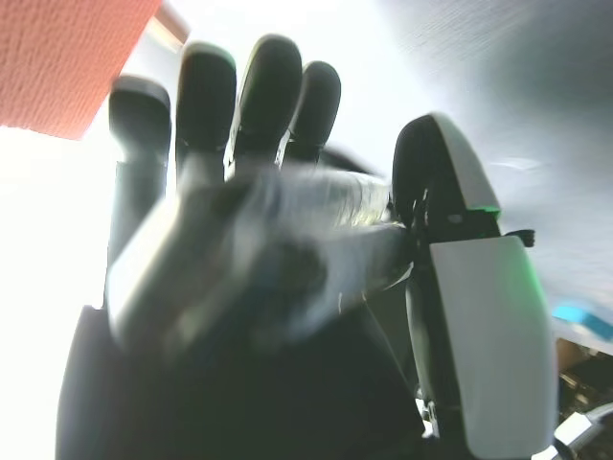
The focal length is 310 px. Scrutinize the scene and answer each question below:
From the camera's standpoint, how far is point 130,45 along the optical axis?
0.462ft
